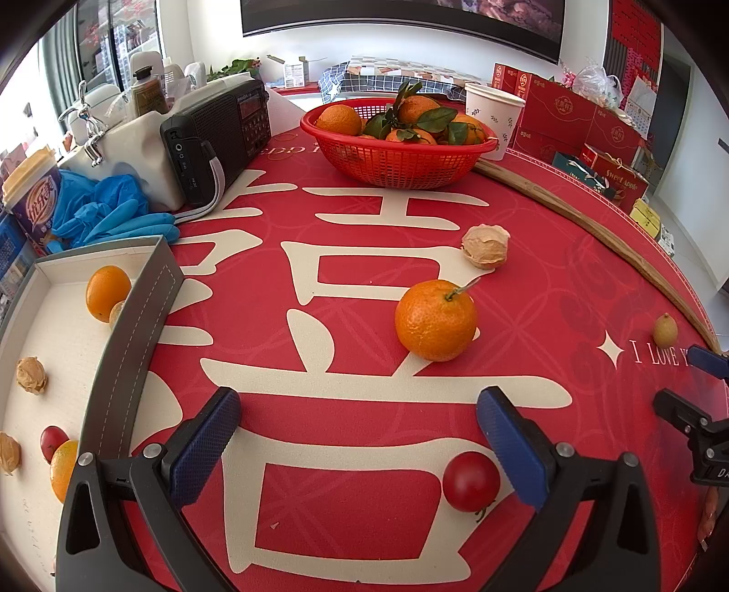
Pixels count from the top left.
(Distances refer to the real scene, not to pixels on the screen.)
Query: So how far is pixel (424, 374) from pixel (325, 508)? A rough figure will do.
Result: 3 inches
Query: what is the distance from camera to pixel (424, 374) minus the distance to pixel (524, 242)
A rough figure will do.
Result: -2 inches
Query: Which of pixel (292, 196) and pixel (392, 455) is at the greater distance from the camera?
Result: pixel (292, 196)
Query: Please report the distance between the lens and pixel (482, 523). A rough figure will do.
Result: 3 inches
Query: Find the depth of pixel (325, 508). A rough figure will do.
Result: 3 inches
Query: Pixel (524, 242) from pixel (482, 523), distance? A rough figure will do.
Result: 7 inches
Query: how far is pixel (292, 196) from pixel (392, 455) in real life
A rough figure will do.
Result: 8 inches
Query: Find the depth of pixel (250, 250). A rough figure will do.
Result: 7 inches
